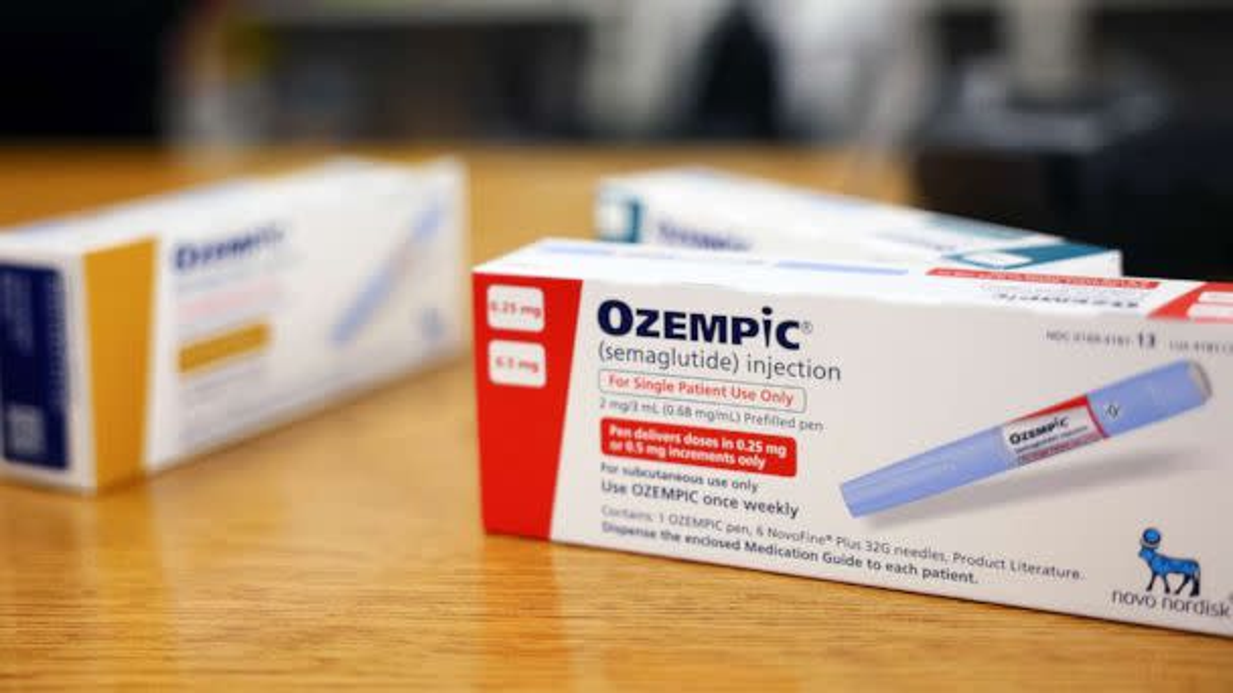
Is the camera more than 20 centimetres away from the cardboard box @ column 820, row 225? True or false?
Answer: true
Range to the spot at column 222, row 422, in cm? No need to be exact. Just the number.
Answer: 59
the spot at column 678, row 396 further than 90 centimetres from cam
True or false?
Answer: false
